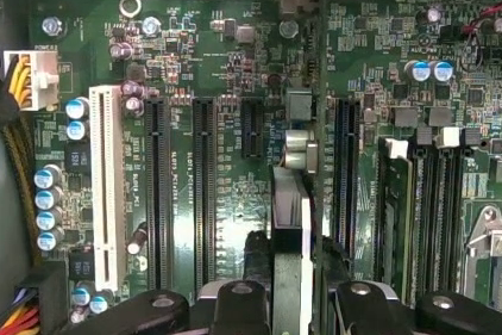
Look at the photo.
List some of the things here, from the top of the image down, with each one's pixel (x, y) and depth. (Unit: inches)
blue-topped capacitor: [416, 70], 7.8 in
blue-topped capacitor: [443, 72], 7.7 in
white PCI slot: [105, 101], 7.5 in
blue-topped capacitor: [76, 109], 7.7 in
black PCIe slot: [204, 110], 8.0 in
black PCIe slot: [251, 110], 7.9 in
black PCIe slot: [156, 111], 7.9 in
black PCIe slot: [347, 112], 7.9 in
blue-topped capacitor: [46, 177], 7.8 in
blue-topped capacitor: [45, 219], 7.8 in
blue-topped capacitor: [46, 241], 7.8 in

